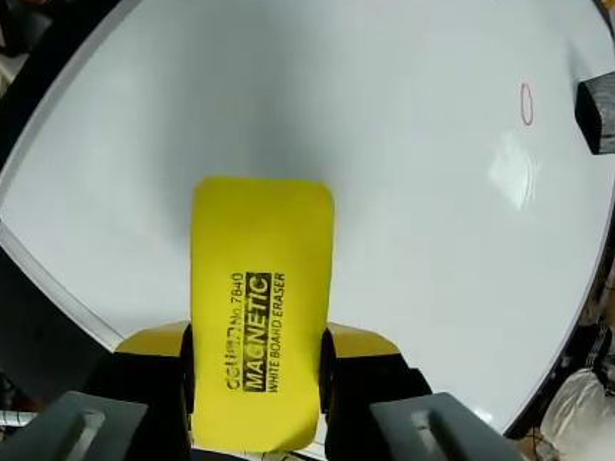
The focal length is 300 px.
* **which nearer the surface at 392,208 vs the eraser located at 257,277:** The eraser located at 257,277
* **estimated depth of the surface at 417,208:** 0.20 m
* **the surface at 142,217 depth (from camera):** 0.16 m
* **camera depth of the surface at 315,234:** 0.10 m
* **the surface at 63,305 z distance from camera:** 0.16 m
